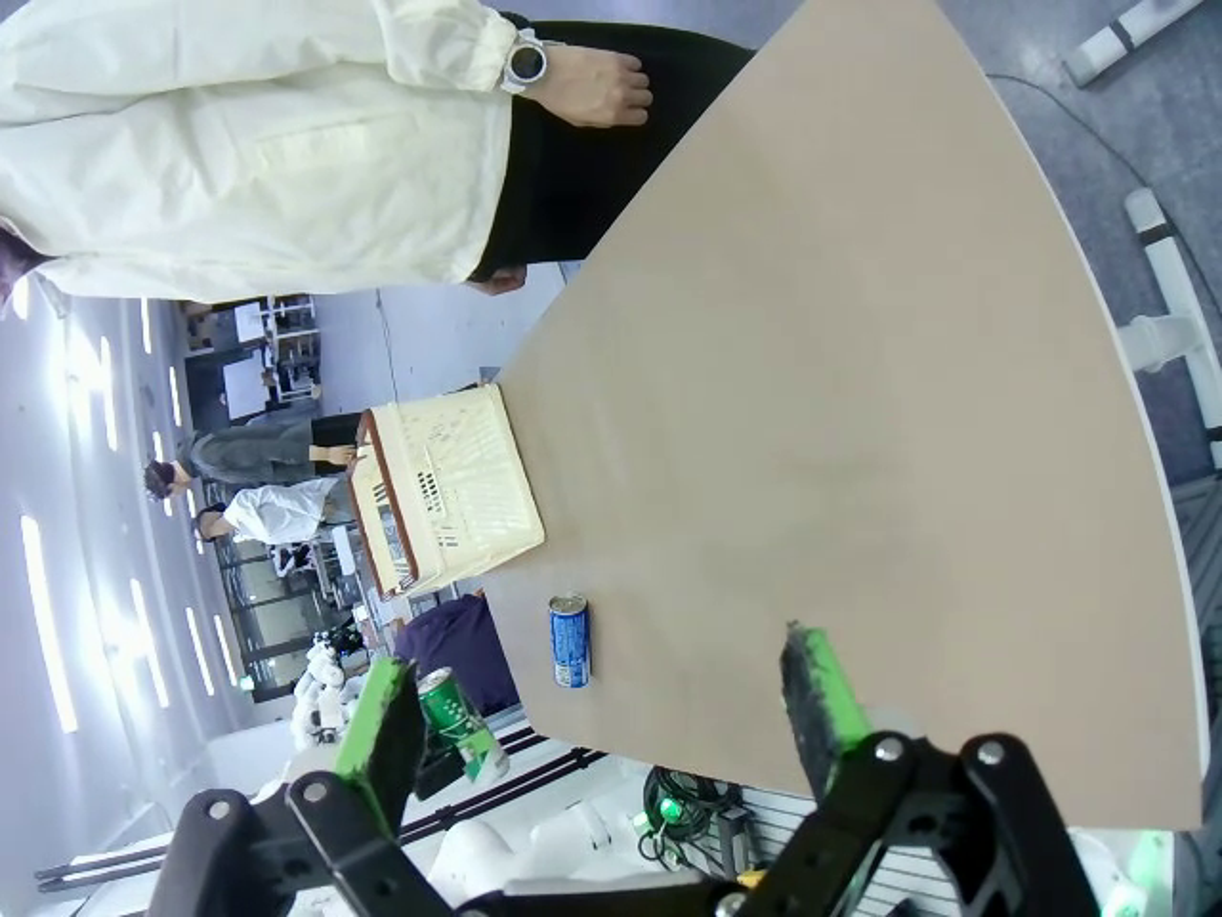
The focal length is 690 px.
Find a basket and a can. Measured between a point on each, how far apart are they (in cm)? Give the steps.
Basket: at (443, 501), depth ~ 95.4 cm
Can: at (569, 610), depth ~ 92.2 cm
Difference across the image ~ 23.3 cm
Depth difference = 95.4 - 92.2 = 3.2 cm
Straight-line distance = sqrt(difference across the image**2 + depth difference**2) = sqrt(23.3**2 + 3.2**2) = 23.5 cm
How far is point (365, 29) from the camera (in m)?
0.514
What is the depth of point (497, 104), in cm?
64.6
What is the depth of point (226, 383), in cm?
647.2
